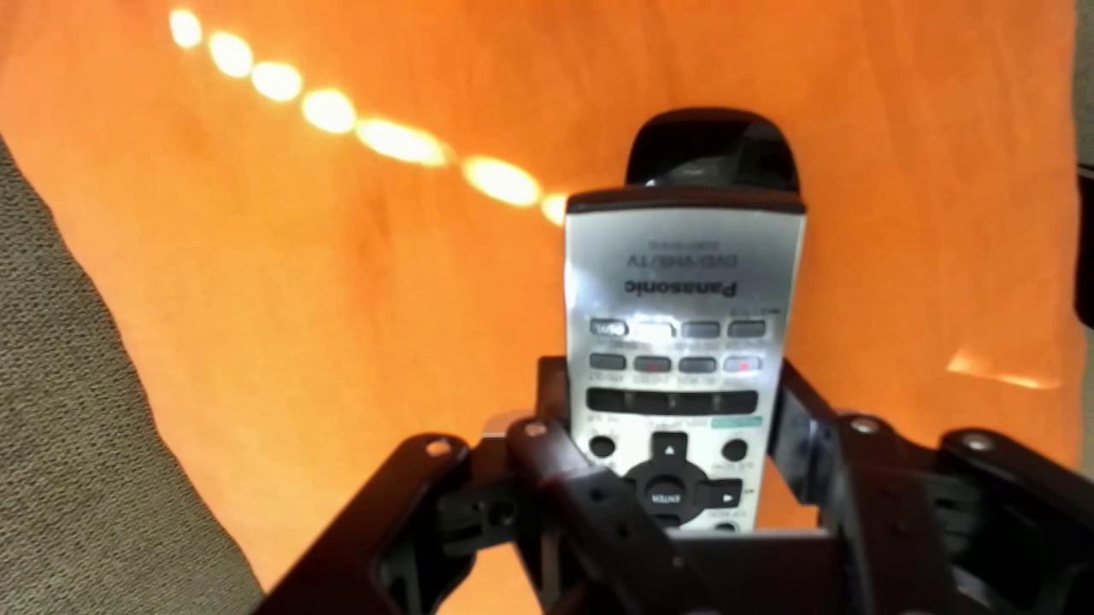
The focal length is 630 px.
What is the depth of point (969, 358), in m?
0.215
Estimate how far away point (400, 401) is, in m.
0.222
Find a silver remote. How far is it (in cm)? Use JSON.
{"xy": [681, 253], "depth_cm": 13.1}
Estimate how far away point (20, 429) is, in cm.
28.4
